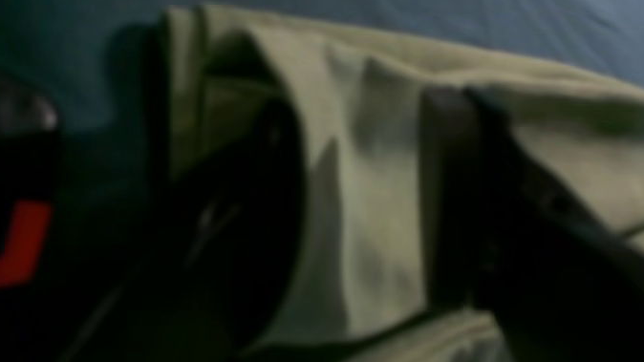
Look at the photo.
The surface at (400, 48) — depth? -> 0.150 m.
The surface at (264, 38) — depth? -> 0.110 m.
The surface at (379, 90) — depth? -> 0.124 m.
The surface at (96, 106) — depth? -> 0.107 m.
